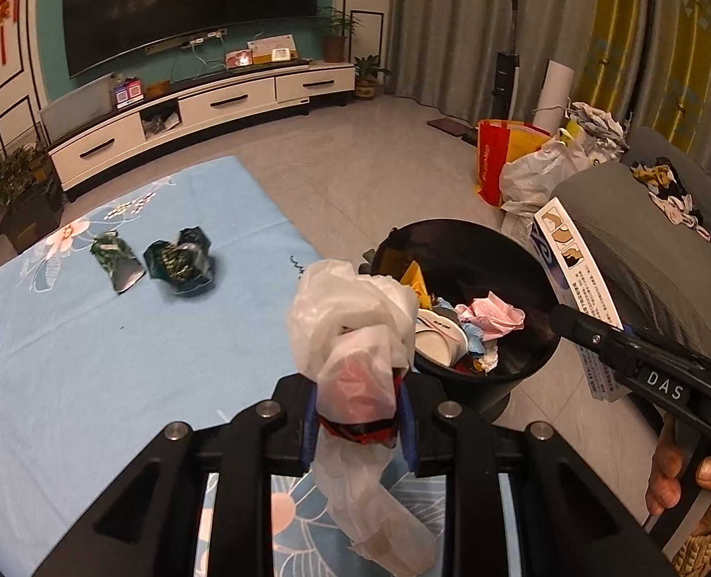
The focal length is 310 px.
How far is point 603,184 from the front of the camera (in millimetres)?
596

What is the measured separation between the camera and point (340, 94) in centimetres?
190.6

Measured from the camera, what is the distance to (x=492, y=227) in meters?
1.073

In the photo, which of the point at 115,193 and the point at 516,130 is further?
the point at 115,193

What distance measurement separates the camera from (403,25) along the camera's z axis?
69.35 inches

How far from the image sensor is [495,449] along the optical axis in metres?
0.065

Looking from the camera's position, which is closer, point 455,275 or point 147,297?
point 147,297

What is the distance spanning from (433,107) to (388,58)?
0.601 metres

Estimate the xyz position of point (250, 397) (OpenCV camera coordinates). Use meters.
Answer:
(-0.083, 0.088, 0.224)

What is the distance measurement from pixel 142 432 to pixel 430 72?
102.92 inches

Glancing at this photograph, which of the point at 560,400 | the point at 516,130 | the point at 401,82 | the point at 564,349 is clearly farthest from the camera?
the point at 401,82

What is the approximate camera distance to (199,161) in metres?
1.369

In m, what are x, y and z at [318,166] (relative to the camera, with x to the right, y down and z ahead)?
(-0.168, -0.557, 1.315)

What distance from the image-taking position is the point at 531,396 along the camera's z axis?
0.644m

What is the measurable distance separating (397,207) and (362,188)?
0.594 feet

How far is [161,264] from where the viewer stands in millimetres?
255

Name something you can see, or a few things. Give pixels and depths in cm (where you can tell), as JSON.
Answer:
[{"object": "light blue floral tablecloth", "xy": [121, 354], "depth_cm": 23.2}, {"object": "round black trash bin", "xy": [539, 275]}, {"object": "crumpled white plastic bag", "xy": [355, 315], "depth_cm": 11.5}]

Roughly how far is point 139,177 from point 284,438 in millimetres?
1805
